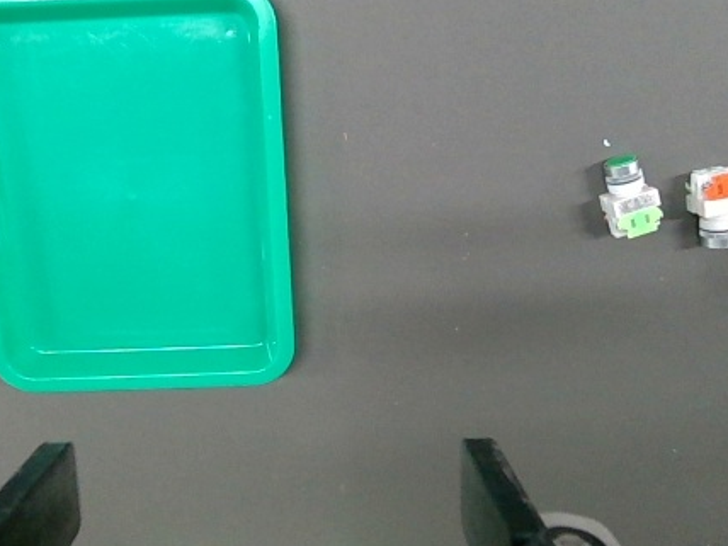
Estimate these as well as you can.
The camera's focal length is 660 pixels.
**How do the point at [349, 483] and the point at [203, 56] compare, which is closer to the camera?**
In this photo, of the point at [349, 483] and the point at [203, 56], the one closer to the camera is the point at [203, 56].

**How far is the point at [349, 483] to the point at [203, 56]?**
A string stretched from the point at [349, 483] to the point at [203, 56] would measure 412 mm.

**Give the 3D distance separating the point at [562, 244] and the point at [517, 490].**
The distance from the point at [562, 244] to the point at [517, 490] is 472 mm.

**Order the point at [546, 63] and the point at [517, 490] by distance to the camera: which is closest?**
Between the point at [546, 63] and the point at [517, 490], the one closer to the camera is the point at [517, 490].

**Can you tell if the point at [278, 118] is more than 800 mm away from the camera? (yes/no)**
No

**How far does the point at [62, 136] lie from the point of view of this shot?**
In camera coordinates, the point at [62, 136] has a depth of 518 mm.

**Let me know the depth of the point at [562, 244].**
The scene depth at the point at [562, 244] is 577 mm.

